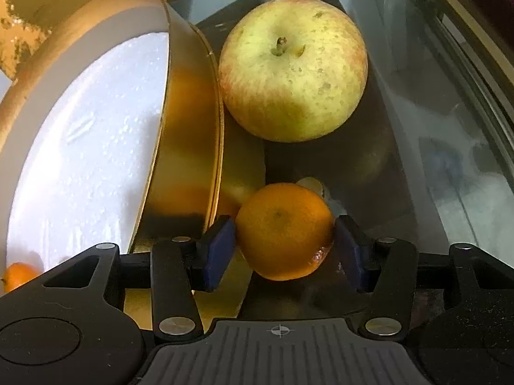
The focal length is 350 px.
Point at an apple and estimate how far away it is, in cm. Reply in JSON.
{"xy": [293, 62], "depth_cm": 15.1}
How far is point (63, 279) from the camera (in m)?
0.070
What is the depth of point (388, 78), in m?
0.238
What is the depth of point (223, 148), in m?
0.167
